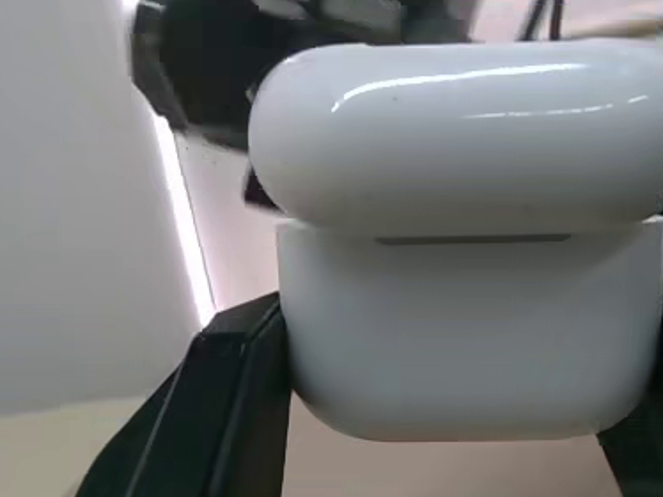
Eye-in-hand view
- Say whether the spot at pixel (227,41) sits closer to the lens than the spot at pixel (295,268) does.
A. No
B. Yes
- A. No
- So how far away from us is the spot at pixel (412,222) in this picture?
A. 3 inches
B. 5 inches
C. 9 inches
D. 14 inches
- A. 3 inches
- Would the spot at pixel (546,155) be more than 1 inch from the camera in this shot?
A. Yes
B. No
- A. Yes
- Looking at this photo, what's the depth of the spot at pixel (302,18)?
A. 7 inches
B. 4 inches
C. 2 inches
D. 14 inches
- A. 7 inches
- What's the depth of the spot at pixel (616,338) in this frame?
A. 3 inches
B. 7 inches
- A. 3 inches
